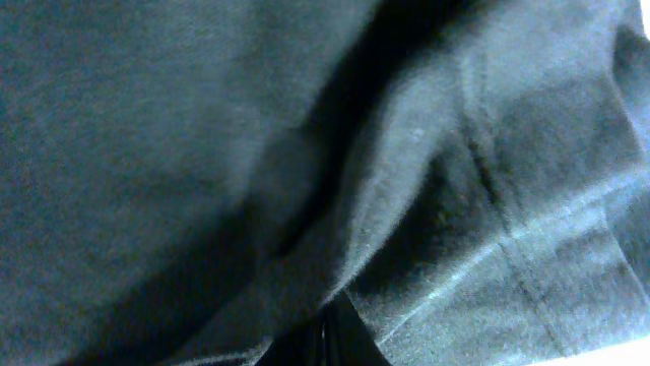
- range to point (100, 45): 5.9 centimeters.
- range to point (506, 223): 8.3 centimeters.
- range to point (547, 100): 7.3 centimeters.
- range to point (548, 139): 7.7 centimeters.
